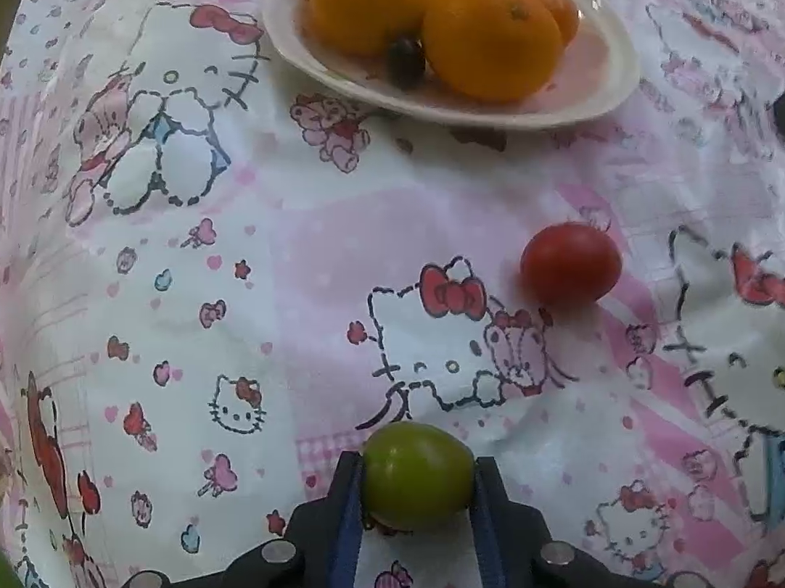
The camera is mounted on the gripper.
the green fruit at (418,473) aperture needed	0.028 m.
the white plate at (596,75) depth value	0.187 m.
